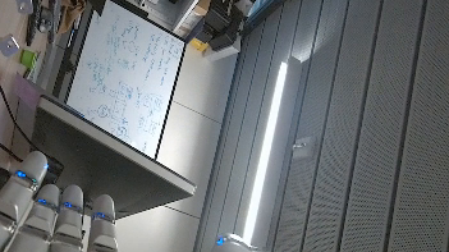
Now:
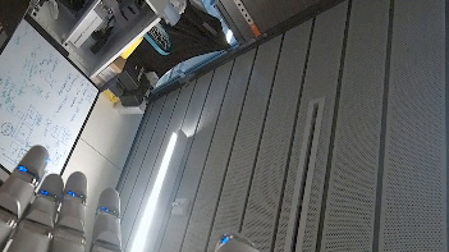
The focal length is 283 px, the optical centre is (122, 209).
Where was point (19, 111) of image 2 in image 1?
[111, 90]
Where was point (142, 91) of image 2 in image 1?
[235, 26]
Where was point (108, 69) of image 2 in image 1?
[192, 15]
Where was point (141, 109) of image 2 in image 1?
[235, 47]
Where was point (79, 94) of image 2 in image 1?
[165, 53]
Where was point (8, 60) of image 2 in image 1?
[92, 43]
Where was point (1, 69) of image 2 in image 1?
[88, 54]
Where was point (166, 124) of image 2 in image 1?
[270, 55]
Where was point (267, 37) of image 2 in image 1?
out of view
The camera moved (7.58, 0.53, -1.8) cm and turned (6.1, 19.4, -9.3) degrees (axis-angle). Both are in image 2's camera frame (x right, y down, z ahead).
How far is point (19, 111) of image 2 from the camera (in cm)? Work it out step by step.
In image 1: (111, 90)
Lens distortion: small, but non-square pixels can throw off triangulation
Depth by eye ≈ 206.8 cm
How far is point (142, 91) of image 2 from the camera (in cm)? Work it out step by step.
In image 1: (235, 26)
Lens distortion: small, but non-square pixels can throw off triangulation
Depth by eye ≈ 261.3 cm
